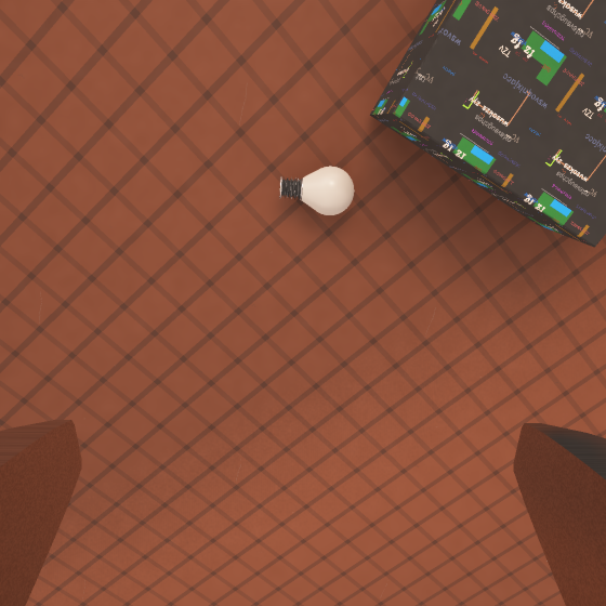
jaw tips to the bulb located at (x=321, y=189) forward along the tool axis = 20 cm
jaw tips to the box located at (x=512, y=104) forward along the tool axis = 17 cm
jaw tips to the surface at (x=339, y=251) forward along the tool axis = 23 cm
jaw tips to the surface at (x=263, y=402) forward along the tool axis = 22 cm
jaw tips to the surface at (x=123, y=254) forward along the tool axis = 22 cm
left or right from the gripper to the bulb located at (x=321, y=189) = Right
